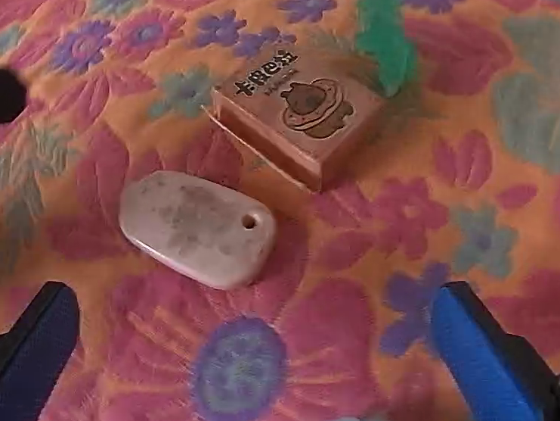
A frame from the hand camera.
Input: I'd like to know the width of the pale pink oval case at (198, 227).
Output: 1.3 in
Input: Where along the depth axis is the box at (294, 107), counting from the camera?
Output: 6.6 in
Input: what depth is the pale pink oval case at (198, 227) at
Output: 6.1 in
